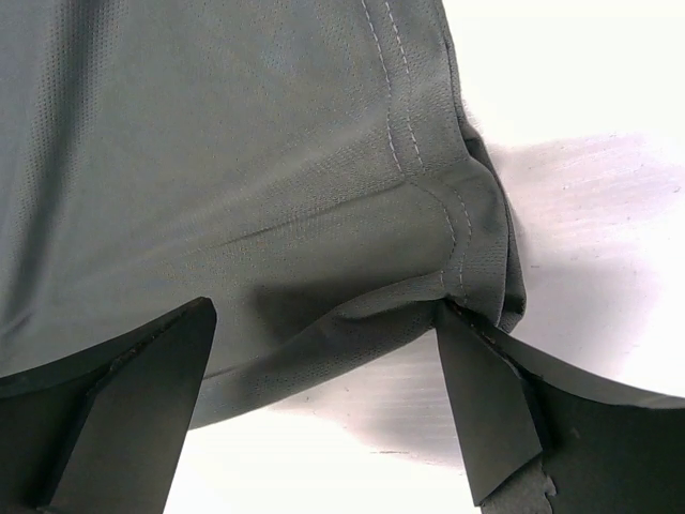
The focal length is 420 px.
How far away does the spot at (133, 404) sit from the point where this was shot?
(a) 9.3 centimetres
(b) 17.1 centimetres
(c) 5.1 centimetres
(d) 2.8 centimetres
(a)
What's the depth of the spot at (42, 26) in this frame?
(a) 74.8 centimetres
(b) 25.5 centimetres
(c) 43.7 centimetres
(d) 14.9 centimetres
(d)
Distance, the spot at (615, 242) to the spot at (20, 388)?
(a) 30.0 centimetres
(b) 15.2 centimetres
(b)
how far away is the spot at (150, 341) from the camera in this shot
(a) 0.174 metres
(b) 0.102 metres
(b)
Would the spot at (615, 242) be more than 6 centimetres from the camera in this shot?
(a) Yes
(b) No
(a)
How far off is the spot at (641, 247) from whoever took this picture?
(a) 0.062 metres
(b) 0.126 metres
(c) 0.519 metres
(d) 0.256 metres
(b)
